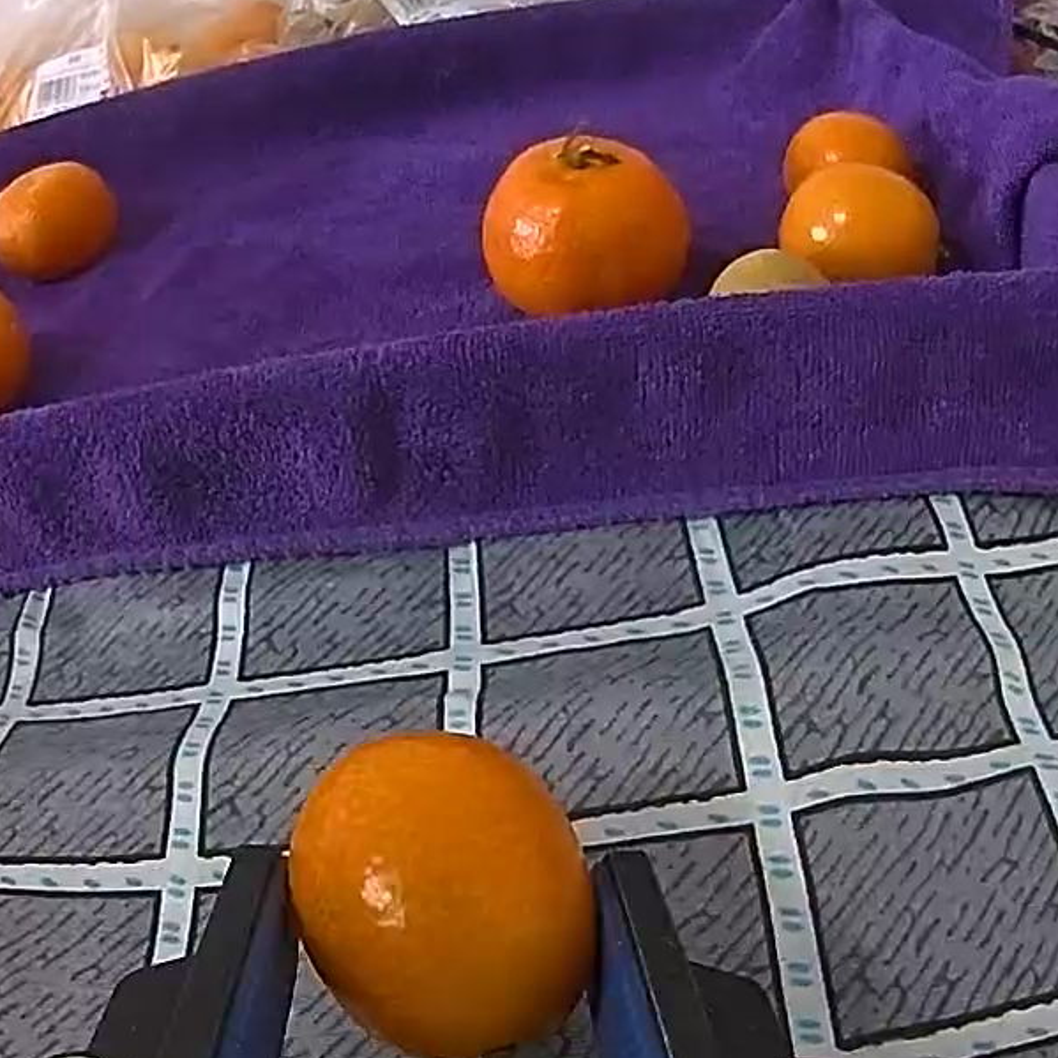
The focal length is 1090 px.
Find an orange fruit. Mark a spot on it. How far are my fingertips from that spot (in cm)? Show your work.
Where the fingertips would meet: pixel (450, 905), depth ≈ 12.9 cm
Orange fruit: pixel (444, 903), depth ≈ 9.9 cm
Ahead = object depth - fingertip depth = 9.9 - 12.9 = -3.0 cm
Right of the fingertips ≈ -0.1 cm
Down from the fingertips ≈ -0.9 cm
Straight-line distance = √(ahead² + right² + down²) = √((-3.0)² + (-0.1)² + (-0.9)²) = 3.1 cm
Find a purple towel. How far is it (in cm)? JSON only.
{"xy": [288, 361], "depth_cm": 17.9}
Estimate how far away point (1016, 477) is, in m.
0.166
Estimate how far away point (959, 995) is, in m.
0.117
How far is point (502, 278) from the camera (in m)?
0.222
